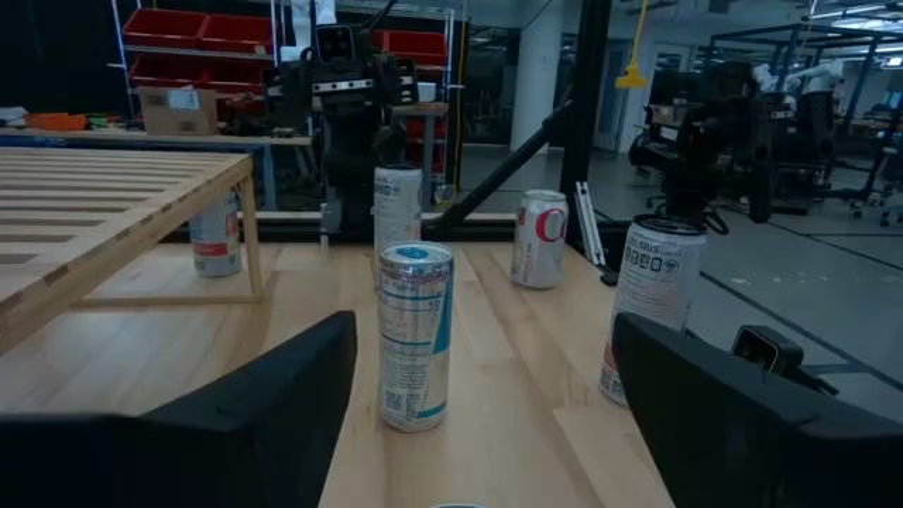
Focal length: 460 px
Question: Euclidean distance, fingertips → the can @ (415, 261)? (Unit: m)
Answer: 0.205 meters

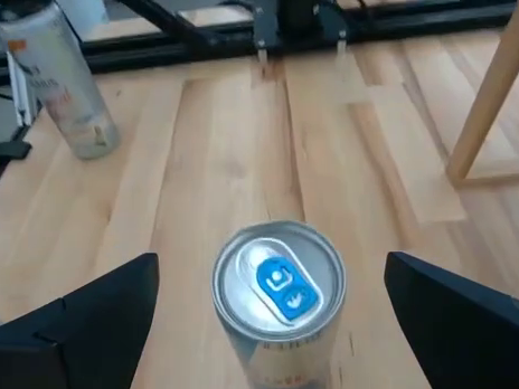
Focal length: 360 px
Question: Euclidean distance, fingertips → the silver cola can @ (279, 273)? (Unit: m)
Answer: 0.032 meters

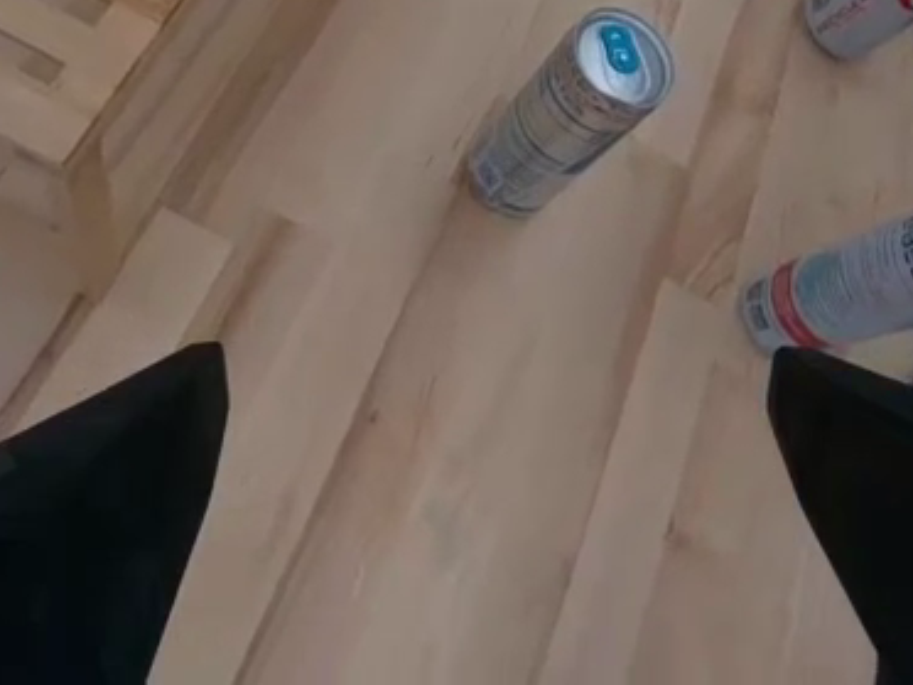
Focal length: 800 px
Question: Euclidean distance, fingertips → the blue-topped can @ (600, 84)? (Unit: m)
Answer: 0.261 meters

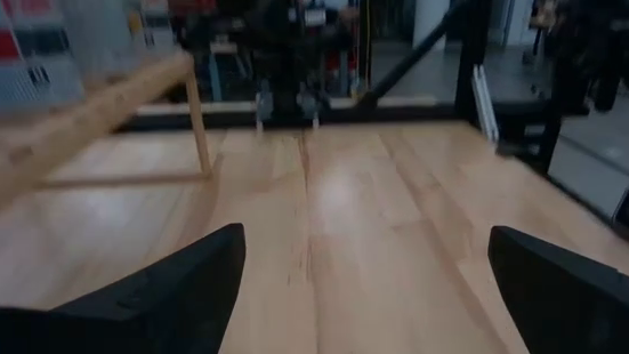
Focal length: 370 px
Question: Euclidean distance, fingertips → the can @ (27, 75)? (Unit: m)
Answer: 0.222 meters

